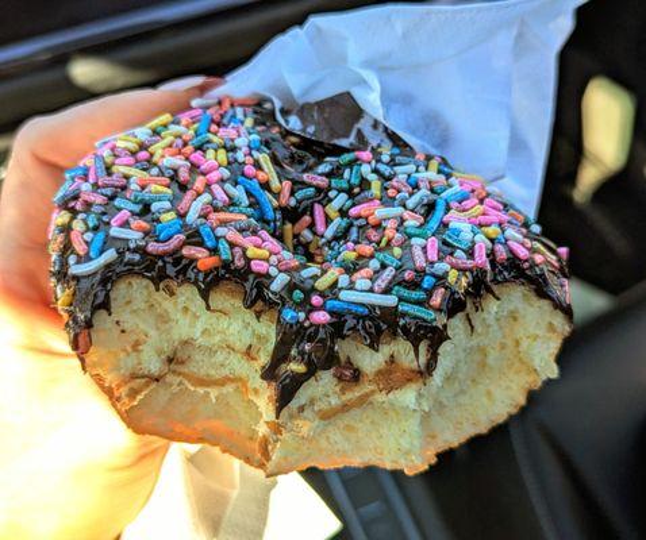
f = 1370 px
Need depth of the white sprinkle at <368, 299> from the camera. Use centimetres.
21.8
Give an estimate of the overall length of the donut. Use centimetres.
8.8
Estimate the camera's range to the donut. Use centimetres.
22.0
